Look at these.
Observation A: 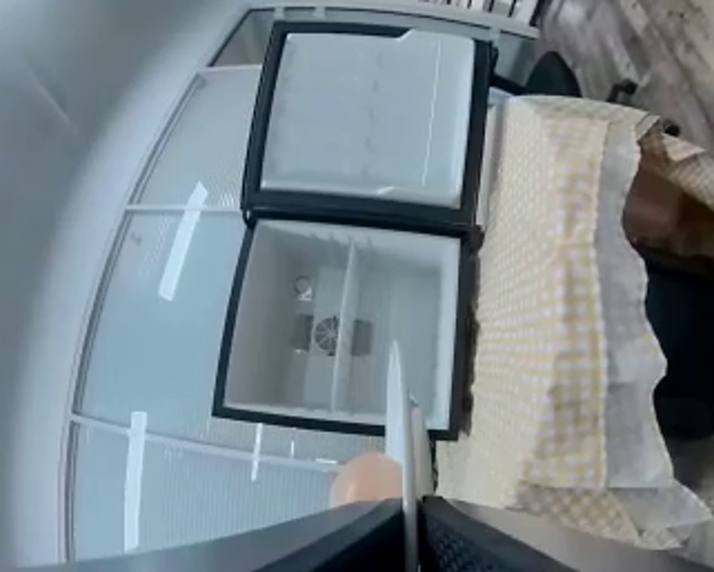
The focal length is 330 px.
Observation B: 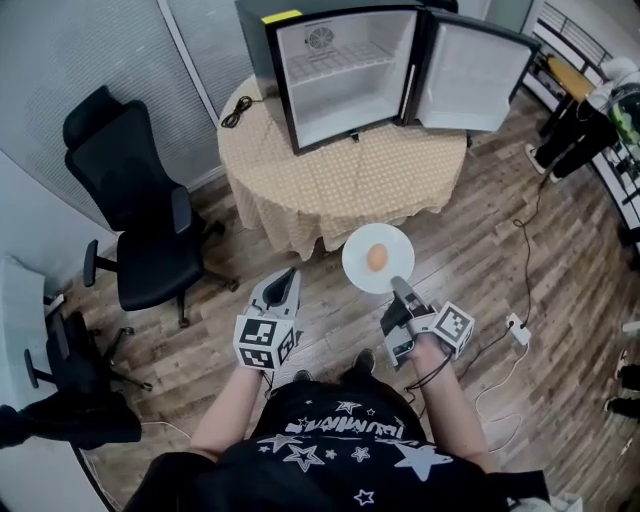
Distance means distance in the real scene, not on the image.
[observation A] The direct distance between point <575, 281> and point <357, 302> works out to 596 millimetres.
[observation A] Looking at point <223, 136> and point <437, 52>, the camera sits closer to point <437, 52>.
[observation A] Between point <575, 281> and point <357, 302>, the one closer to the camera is point <575, 281>.
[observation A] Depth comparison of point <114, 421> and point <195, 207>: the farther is point <195, 207>.
